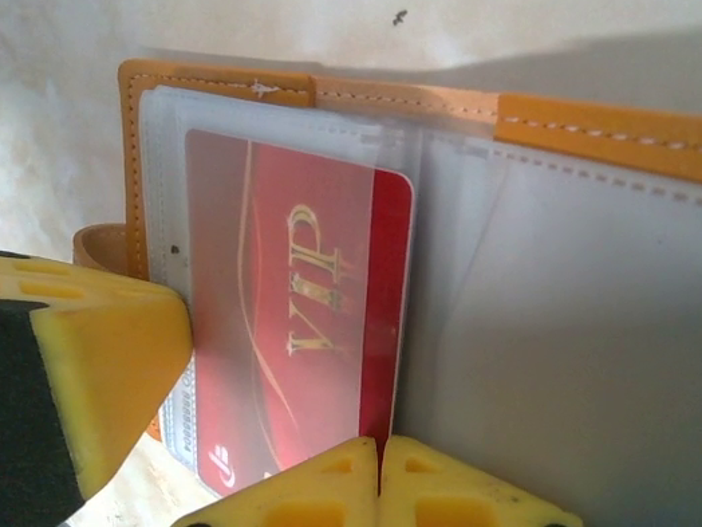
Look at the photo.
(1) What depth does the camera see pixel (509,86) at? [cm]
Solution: 7.7 cm
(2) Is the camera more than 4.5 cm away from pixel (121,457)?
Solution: Yep
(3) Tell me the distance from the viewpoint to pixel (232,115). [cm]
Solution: 9.7 cm
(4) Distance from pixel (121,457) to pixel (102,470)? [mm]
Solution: 4 mm
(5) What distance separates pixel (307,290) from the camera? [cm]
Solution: 9.2 cm
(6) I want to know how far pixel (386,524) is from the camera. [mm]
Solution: 64 mm
